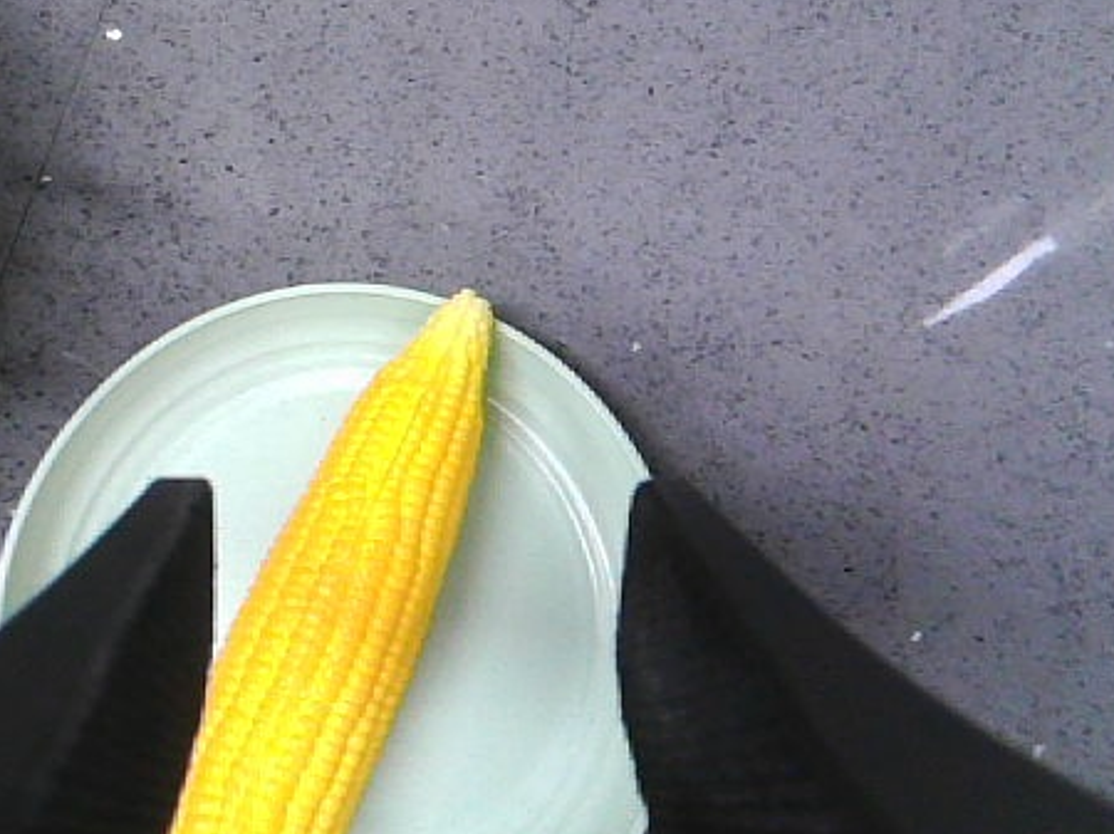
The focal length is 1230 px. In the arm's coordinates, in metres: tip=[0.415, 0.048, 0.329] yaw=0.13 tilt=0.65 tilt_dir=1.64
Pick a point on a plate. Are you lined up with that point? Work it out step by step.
Plate: pixel (503, 790)
Spot straight below the gripper: (371, 597)
Offset right in the image: about 0.041 m
Offset up in the image: about -0.053 m
Image right, in the arm's axes = (cos(yaw), sin(yaw)) = (cos(0.13), sin(0.13)) = (0.992, 0.130)
Image up, in the arm's axes = (-sin(yaw), cos(yaw)) = (-0.130, 0.992)
Move = offset right * image right + offset up * image up = 0.041 * (0.992, 0.130) + (-0.053) * (-0.130, 0.992) = (0.048, -0.047) m
Target = tip + move = (0.415, 0.048) + (0.048, -0.047) = (0.463, 0.001) m
Length of the move = sqrt(0.048^2 + (-0.047)^2) = 0.067 m
Lined up (within 0.02 m)? 0.067 >= 0.02, so no
